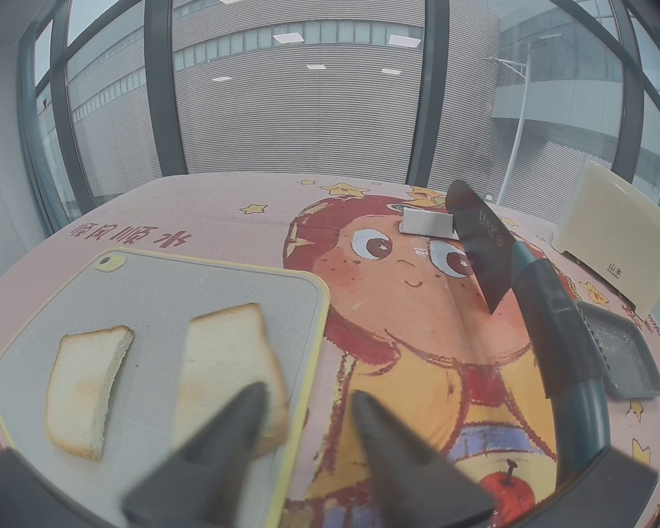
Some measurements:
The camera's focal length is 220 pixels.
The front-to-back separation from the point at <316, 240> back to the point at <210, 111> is 824 millimeters.
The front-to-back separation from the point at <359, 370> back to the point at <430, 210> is 216 millimeters.
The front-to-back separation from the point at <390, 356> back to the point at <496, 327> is 21 millimeters.
